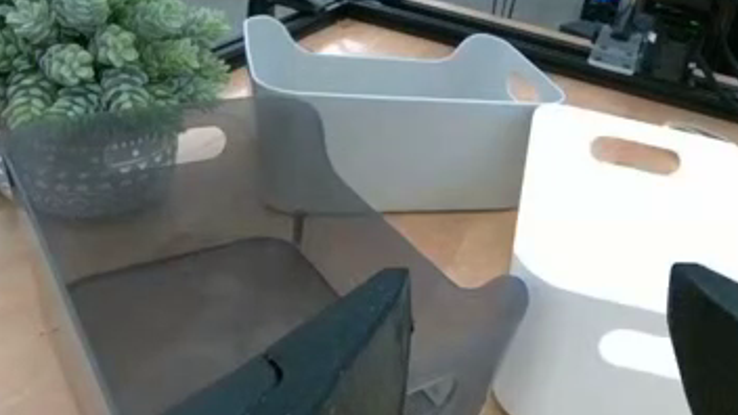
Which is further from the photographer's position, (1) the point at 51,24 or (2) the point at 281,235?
(2) the point at 281,235

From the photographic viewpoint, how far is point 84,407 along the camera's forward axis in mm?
269

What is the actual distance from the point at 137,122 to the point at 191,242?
0.07 m

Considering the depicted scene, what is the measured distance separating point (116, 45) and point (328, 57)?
19.5 centimetres

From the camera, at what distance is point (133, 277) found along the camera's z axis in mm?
354

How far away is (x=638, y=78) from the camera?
68.6 cm

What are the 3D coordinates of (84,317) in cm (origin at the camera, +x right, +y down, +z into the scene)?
(-12.5, 4.8, 32.9)

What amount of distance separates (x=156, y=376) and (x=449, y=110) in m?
0.21

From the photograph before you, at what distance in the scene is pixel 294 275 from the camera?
0.37 metres

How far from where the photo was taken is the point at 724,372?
8.3 centimetres

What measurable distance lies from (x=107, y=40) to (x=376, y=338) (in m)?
0.29

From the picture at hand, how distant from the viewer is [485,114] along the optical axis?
406 mm

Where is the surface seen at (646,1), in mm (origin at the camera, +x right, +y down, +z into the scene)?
(290, -217, 666)

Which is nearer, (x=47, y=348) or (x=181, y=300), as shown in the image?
(x=47, y=348)

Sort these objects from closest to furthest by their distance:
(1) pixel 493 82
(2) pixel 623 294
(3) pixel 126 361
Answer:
(2) pixel 623 294, (3) pixel 126 361, (1) pixel 493 82

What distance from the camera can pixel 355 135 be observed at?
0.39 m

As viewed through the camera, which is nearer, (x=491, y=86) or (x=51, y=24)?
(x=51, y=24)

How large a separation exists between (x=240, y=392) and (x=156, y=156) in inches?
11.34

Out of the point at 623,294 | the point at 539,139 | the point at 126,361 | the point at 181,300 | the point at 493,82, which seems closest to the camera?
the point at 623,294

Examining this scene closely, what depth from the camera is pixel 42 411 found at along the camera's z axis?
287mm

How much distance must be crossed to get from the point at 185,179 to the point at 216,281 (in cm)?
5.4

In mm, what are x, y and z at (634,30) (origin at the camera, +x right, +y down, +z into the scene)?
(319, -214, 772)

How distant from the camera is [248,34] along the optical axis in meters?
0.46
